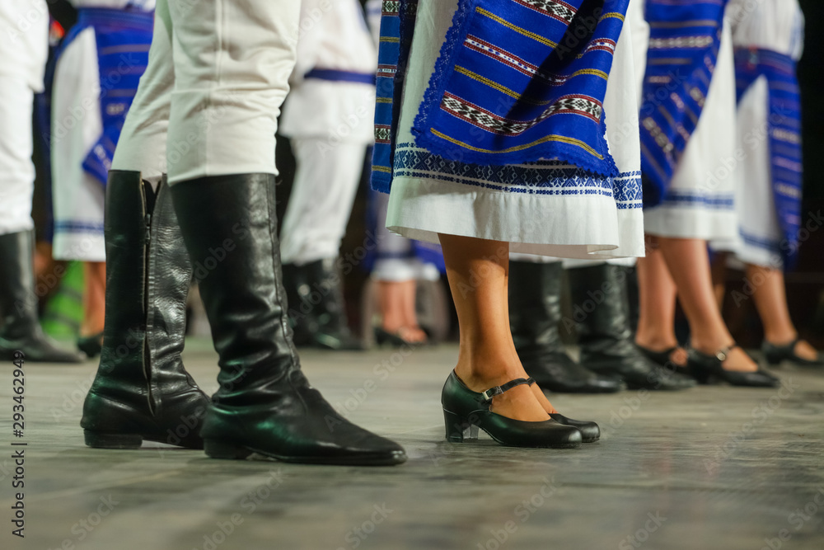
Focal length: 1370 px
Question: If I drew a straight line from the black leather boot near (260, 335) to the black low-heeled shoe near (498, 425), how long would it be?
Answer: approximately 0.42 m

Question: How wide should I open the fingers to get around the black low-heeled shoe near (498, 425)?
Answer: approximately 0.09 m

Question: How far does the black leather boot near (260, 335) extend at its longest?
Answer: approximately 0.39 m

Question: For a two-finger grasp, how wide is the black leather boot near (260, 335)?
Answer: approximately 0.10 m

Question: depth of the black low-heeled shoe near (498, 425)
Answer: approximately 2.00 m

